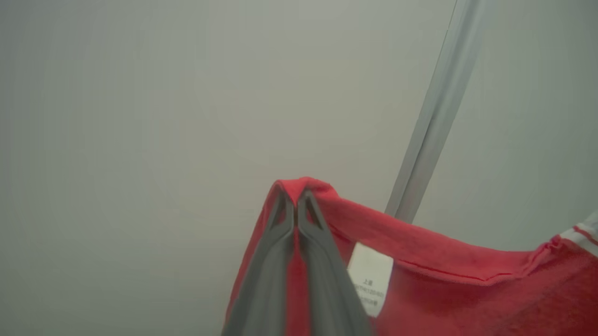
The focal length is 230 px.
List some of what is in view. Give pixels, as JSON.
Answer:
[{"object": "white label", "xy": [371, 280]}, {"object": "red garment", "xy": [443, 266]}]

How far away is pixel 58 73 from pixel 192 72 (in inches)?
5.88

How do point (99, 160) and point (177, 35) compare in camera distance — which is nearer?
point (177, 35)

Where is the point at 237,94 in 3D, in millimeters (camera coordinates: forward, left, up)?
(318, 85, 118)

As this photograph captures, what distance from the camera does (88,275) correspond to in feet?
1.166

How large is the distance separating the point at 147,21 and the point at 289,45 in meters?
0.172

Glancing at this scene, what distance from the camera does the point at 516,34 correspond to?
13.69 inches

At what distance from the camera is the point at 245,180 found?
0.368 meters

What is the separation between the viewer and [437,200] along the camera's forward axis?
420mm

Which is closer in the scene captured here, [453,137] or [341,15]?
[341,15]

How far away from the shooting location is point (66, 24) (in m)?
0.233

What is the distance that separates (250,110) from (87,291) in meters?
0.403

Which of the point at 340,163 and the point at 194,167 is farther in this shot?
the point at 340,163

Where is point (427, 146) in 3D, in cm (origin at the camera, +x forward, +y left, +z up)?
(38.4, -21.7, 5.6)

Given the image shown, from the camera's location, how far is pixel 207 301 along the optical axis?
1.394 feet

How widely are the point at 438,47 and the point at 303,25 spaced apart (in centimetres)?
21.1

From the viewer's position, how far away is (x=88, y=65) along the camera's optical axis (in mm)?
258

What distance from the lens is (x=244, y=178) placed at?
0.366 meters
